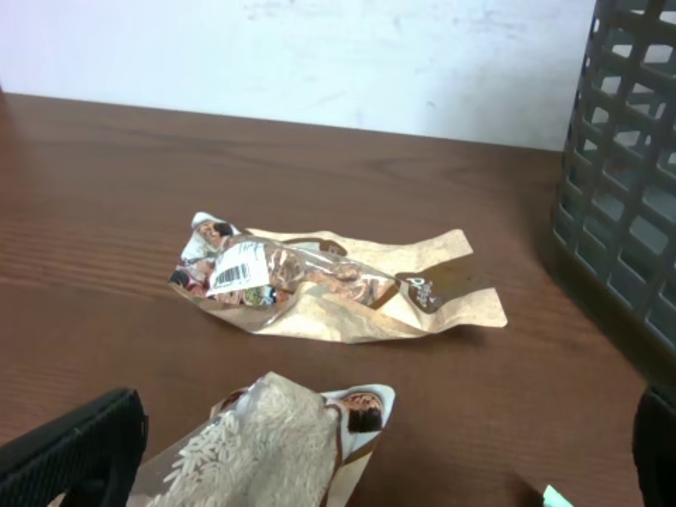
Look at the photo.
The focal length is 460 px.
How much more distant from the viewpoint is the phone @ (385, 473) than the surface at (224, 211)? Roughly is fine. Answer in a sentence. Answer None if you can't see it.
None
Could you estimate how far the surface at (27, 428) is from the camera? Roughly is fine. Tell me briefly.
Around 257 millimetres.
